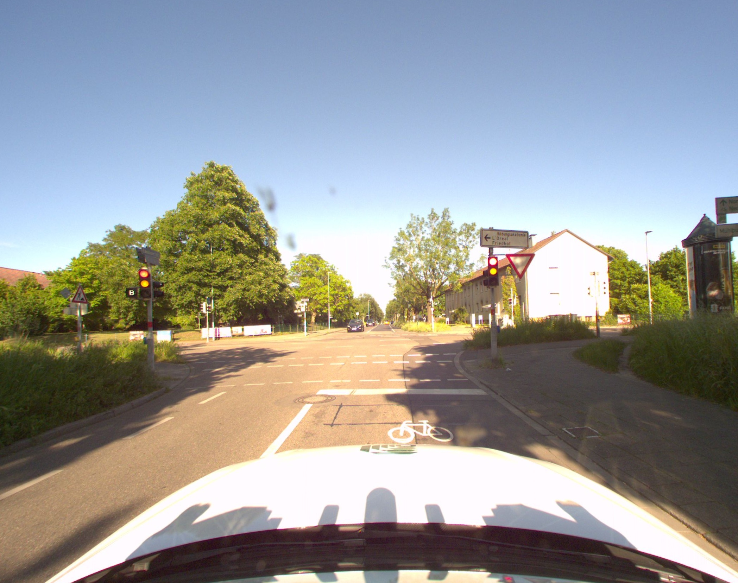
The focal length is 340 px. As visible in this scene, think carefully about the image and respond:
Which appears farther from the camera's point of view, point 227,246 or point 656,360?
point 227,246

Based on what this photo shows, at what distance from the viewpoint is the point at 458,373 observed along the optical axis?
28.6ft

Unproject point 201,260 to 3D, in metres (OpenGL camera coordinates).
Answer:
(-14.46, 2.55, -30.42)

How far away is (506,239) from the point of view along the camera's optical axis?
9715 mm

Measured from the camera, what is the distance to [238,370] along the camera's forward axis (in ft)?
35.7

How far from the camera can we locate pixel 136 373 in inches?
287

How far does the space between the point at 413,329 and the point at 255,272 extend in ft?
53.5

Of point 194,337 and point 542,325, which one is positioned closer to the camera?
point 542,325

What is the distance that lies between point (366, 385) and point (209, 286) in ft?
90.4

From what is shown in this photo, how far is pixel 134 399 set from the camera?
6.94 m

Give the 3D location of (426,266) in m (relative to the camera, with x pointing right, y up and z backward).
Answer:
(5.79, 2.39, -34.25)

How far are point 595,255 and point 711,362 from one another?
121 feet

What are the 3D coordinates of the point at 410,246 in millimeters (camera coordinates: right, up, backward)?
(4896, 5087, -39750)

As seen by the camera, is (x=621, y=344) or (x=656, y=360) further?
(x=621, y=344)

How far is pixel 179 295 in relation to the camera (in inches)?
1176

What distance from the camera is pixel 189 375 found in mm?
10721

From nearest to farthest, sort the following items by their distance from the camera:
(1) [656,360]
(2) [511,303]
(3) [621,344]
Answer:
(1) [656,360]
(3) [621,344]
(2) [511,303]

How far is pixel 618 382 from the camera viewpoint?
647cm

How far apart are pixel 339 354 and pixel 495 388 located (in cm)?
813

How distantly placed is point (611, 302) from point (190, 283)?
41.9 meters

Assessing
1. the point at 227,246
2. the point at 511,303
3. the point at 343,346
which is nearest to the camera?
the point at 343,346

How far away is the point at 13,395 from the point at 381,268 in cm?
3512

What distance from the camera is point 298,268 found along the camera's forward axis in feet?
180
